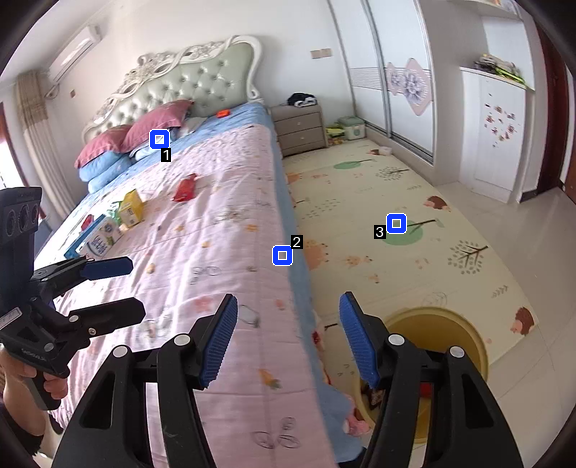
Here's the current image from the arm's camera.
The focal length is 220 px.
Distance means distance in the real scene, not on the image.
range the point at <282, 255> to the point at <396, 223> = 84.2 cm
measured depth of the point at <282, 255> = 28.4 cm
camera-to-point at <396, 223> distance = 94.2 cm
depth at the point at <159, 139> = 138.2 cm
